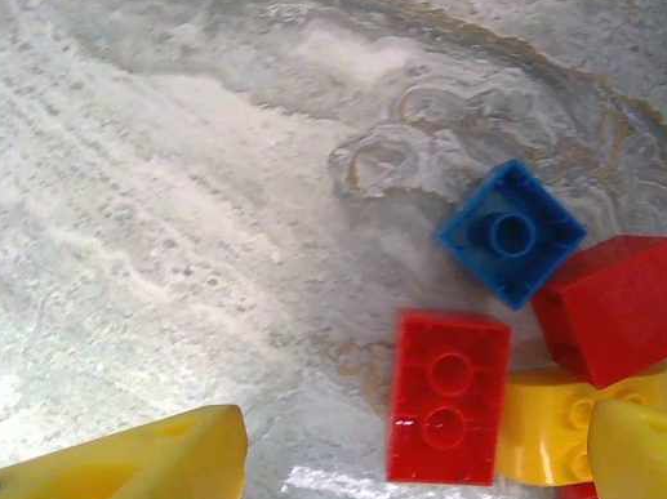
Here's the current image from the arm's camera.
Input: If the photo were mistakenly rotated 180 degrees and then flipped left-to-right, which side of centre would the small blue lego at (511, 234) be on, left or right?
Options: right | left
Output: right
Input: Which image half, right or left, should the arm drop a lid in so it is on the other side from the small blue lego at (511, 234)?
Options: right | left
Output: left
